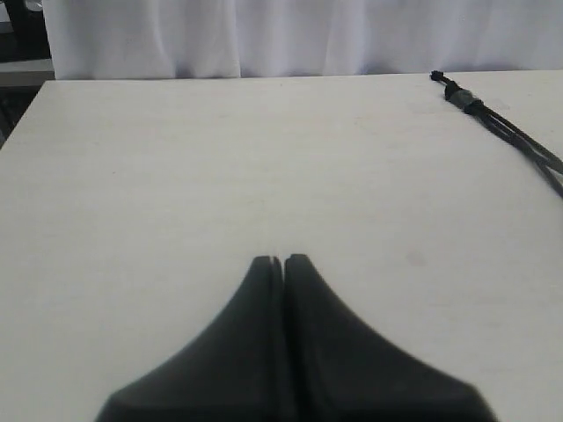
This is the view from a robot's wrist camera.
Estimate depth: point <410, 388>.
It's 56 millimeters away.
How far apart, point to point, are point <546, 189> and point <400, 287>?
It comes to 227 millimeters.
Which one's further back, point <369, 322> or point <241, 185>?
I'd go with point <241, 185>.
